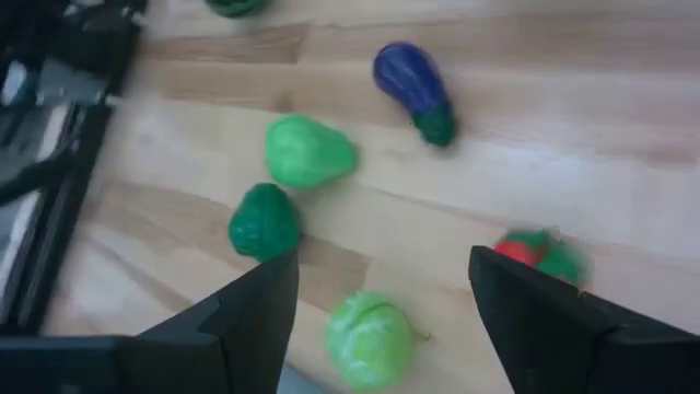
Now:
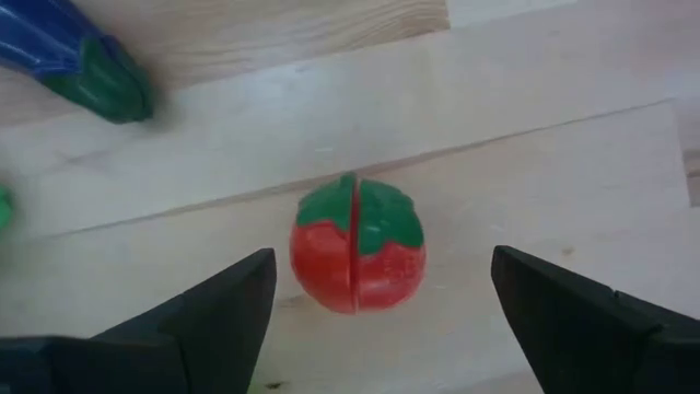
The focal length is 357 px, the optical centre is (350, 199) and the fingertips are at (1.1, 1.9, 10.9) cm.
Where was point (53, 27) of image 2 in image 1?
[428, 89]
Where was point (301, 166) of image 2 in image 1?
[518, 213]
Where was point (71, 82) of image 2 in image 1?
[422, 118]
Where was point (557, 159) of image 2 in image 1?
out of view
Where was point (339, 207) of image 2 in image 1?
[533, 242]
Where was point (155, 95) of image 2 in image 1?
[453, 137]
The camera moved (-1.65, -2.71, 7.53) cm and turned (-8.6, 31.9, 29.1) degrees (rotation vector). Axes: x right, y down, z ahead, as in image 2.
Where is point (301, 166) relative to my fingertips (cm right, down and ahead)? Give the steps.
Match in image 1: (518, 213)
Lens distortion: small
Corrected for the turn = (518, 213) rotated by (8.6, -31.9, -29.1) degrees = (290, 132)
Disparity in y = 132 - 166 = -34 px
Pixels from centre = 132 - 199 = -67 px
Depth = (focal length × move down - pixels from centre × move ahead) / disparity = (357 × (-2.71) - (-67) × 7.53) / (-34) = (-967.47 - (-504.51)) / (-34) = -462.96 / (-34) = 13.6 cm
Right of the camera = (x - centre x) × depth / focal length = (301 - 350) × 13.6 / 357 = -1.9 cm
Down from the camera = (y - centre y) × depth / focal length = (166 - 199) × 13.6 / 357 = -1.3 cm
From the fingertips = (right, down, depth) - fingertips = (-1.9, -1.3, 13.6) - (1.1, 1.9, 10.9) = (-3.0, -3.2, 2.7) cm
Between the fingers? no
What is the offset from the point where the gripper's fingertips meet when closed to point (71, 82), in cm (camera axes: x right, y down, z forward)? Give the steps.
Match in image 1: (422, 118)
Lens distortion: small
Corrected for the turn = (422, 118) rotated by (8.6, -31.9, -29.1) degrees = (151, 77)
Disparity in x = 151 - 71 = 80 px
Pixels from centre = 151 - 350 = -199 px
Depth = (focal length × move right - pixels from centre × move ahead) / disparity = (357 × (-1.65) - (-199) × 7.53) / 80 = (-589.05 - (-1498.47)) / 80 = 909.42 / 80 = 11.4 cm
Right of the camera ≈ -9.1 cm
Down from the camera ≈ -3.8 cm
From the fingertips = (right, down, depth) - fingertips = (-9.1, -3.8, 11.4) - (1.1, 1.9, 10.9) = (-10.2, -5.7, 0.5) cm
Between the fingers? no
